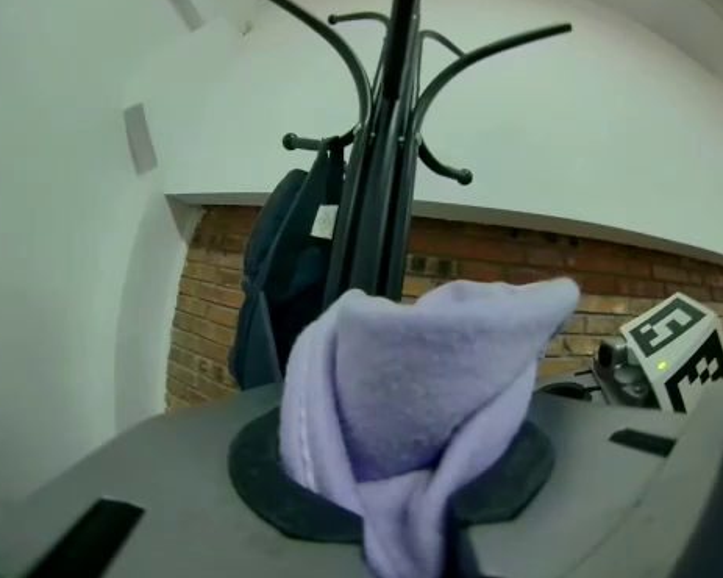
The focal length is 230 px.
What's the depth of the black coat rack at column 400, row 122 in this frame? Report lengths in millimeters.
about 160 mm
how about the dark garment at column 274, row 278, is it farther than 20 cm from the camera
no
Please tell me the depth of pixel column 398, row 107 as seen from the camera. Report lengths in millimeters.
about 155 mm
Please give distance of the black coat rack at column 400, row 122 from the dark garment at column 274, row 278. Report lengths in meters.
about 0.156 m
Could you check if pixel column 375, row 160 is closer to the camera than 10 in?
yes
